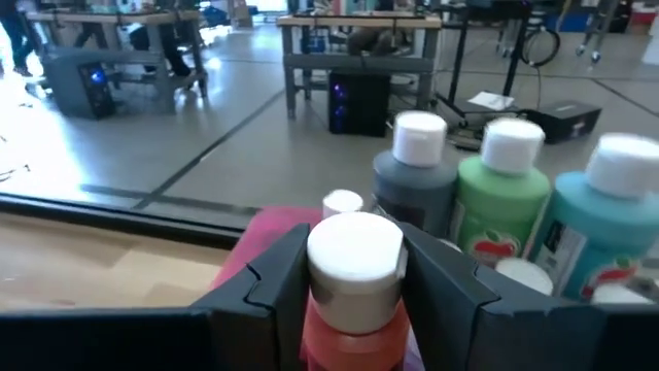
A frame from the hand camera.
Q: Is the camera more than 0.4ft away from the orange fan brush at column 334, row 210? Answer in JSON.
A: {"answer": null}
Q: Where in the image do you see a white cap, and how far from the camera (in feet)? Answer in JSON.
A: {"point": [350, 315], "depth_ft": 0.3}
